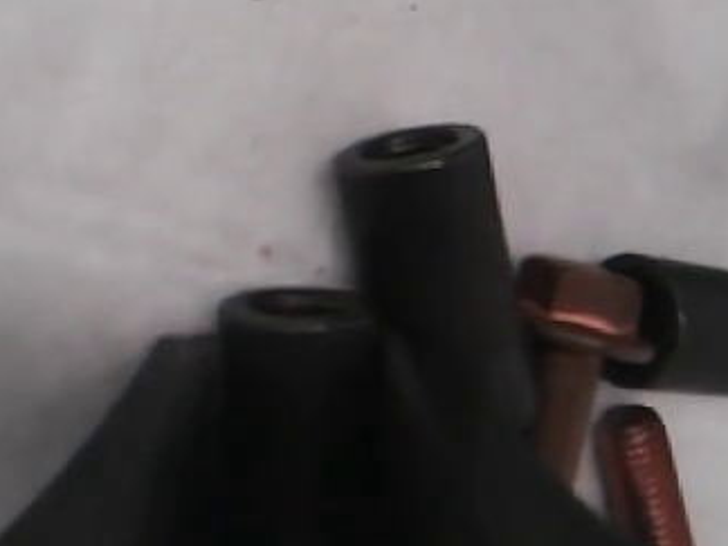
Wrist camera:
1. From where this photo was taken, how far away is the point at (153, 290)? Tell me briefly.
119 millimetres from the camera.
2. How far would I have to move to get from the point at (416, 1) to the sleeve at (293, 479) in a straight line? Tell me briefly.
Somewhere around 58 millimetres.
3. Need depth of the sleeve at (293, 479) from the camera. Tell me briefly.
It's roughly 108 millimetres from the lens.
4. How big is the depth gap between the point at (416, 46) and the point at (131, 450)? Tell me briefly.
The point at (416, 46) is farther by 40 millimetres.
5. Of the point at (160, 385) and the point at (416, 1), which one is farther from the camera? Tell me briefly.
The point at (416, 1) is further.
